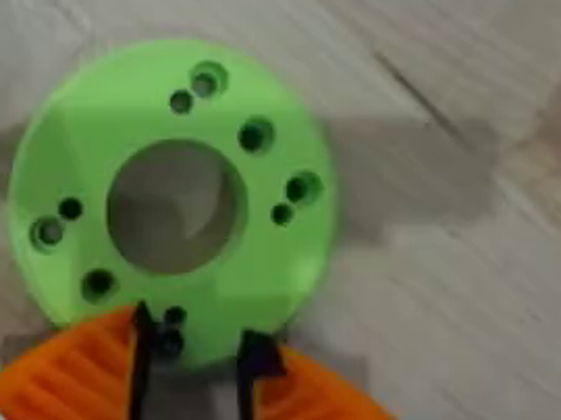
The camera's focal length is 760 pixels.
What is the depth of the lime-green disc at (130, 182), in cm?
20.7
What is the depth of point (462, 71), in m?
0.22
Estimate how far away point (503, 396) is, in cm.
23.9
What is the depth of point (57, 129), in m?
0.20
